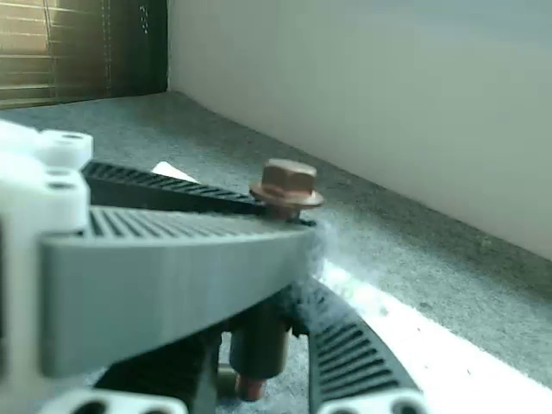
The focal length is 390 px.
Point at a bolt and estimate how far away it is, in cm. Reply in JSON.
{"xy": [286, 187], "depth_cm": 10.5}
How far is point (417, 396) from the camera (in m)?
0.074
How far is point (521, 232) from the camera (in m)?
0.427
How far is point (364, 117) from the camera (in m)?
0.505
